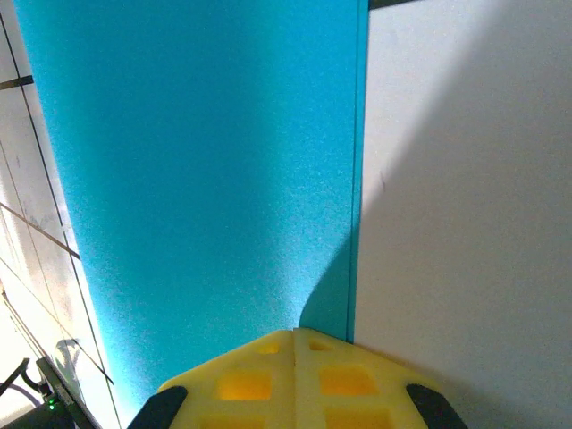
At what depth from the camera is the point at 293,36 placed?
0.213 feet

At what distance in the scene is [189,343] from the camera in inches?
5.38

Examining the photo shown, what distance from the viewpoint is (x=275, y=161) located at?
0.077m

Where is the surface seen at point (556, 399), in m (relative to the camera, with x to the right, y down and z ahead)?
(0.042, 0.028, 0.055)

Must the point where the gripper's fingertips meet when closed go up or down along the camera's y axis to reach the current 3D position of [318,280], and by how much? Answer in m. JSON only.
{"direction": "up", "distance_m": 0.020}

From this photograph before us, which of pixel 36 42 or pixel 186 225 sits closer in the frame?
pixel 186 225

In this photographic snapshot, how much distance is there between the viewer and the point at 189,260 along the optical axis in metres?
0.116

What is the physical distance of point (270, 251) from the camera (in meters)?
0.088

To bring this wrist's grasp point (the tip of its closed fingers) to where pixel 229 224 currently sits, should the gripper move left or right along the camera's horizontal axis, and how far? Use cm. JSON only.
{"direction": "left", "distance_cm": 1.7}

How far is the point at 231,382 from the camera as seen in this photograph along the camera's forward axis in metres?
0.071

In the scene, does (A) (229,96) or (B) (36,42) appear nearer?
(A) (229,96)

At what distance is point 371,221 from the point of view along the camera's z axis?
2.67 inches

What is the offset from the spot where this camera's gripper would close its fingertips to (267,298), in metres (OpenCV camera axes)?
(-0.007, -0.013, 0.001)

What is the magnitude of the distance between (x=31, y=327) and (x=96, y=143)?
0.454 metres

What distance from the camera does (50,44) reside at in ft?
0.469

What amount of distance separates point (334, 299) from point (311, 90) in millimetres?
45

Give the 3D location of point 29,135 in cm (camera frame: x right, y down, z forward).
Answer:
(-15.1, -4.9, 20.7)

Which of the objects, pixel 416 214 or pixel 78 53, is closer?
pixel 416 214

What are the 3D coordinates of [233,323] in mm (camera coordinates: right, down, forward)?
(-16, 33, 110)

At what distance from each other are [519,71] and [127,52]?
0.103 meters

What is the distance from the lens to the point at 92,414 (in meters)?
0.345

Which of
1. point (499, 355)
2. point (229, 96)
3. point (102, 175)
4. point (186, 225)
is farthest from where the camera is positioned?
point (102, 175)

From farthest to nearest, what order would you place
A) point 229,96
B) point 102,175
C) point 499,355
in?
point 102,175 > point 229,96 > point 499,355

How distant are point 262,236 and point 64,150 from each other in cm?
13.8

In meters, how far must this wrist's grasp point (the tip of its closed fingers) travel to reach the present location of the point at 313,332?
0.011

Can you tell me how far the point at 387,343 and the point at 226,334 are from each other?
0.059 metres

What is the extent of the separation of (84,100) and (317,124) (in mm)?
115
